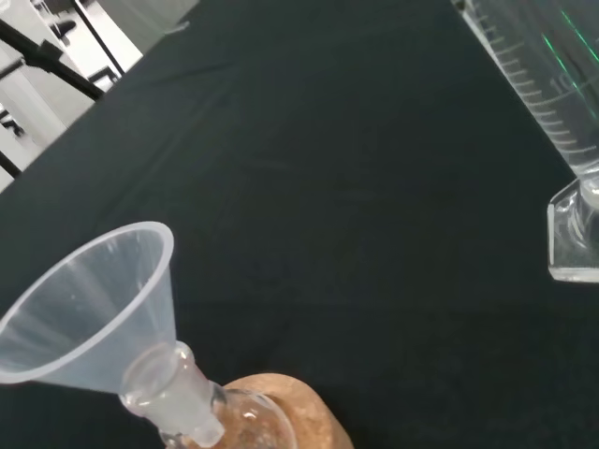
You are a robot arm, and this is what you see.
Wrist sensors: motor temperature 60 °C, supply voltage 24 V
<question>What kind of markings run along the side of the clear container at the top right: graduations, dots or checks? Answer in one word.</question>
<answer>Graduations</answer>
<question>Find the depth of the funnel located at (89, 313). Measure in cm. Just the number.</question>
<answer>19.5</answer>
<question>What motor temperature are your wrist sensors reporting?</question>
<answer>60 °C</answer>
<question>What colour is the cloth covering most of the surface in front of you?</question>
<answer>It is black.</answer>
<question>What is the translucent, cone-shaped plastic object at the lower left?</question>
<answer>A plastic funnel</answer>
